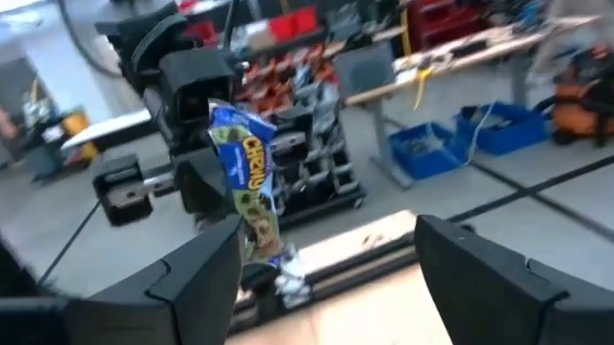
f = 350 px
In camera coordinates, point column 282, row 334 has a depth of 66.4 cm.
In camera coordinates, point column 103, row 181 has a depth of 24.5 cm.
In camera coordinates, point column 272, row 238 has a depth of 24.4 cm.
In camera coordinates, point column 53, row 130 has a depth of 502.8 cm.
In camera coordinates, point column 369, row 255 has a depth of 76.8 cm.
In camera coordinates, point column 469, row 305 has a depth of 8.0 cm.
